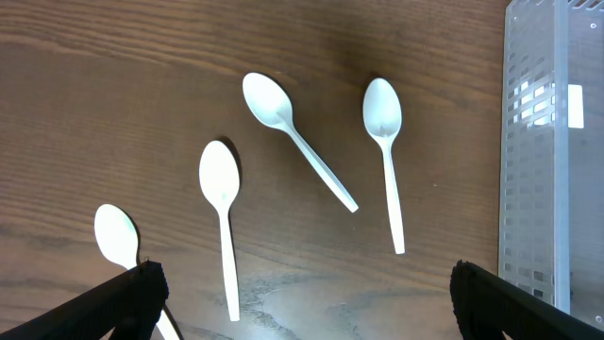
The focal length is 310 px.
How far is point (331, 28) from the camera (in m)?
0.326
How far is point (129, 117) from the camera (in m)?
0.316
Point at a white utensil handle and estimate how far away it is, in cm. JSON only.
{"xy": [229, 269], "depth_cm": 29.1}
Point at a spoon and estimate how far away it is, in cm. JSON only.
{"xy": [267, 99], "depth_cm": 30.3}
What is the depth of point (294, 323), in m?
0.284
